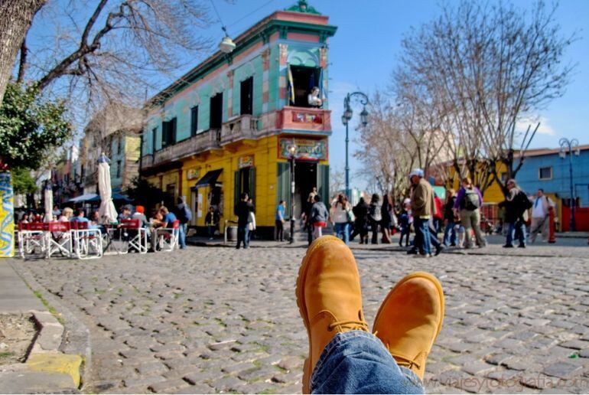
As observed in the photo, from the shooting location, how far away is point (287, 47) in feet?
64.4

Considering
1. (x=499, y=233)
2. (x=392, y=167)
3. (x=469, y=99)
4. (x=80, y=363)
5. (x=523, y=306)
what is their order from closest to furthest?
(x=80, y=363)
(x=523, y=306)
(x=469, y=99)
(x=499, y=233)
(x=392, y=167)

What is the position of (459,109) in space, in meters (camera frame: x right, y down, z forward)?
(7.48, -3.97, 20.02)

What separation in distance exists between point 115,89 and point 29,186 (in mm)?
23963

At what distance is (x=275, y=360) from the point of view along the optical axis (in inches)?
122

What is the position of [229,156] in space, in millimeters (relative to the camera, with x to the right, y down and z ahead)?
(-3327, -2082, 22438)

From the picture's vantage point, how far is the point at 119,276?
737 centimetres

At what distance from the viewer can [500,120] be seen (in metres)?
19.1

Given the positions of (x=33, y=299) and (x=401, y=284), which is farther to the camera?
(x=33, y=299)

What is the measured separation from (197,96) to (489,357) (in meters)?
24.7

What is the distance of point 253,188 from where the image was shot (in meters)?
20.5

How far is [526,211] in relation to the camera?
11344 millimetres

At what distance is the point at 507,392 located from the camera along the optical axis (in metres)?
2.54

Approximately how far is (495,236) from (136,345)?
2087 centimetres

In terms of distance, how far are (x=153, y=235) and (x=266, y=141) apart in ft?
27.1

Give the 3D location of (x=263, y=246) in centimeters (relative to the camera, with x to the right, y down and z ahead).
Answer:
(-106, 169, 1508)

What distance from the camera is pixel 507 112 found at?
1920cm

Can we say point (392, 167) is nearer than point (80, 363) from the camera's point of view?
No

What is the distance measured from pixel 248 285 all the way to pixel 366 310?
2.29 meters

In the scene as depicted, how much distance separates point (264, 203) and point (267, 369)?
56.2 ft

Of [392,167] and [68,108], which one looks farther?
[392,167]

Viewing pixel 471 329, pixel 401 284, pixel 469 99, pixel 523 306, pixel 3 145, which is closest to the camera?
pixel 401 284

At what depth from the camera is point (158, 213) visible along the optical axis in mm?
14438
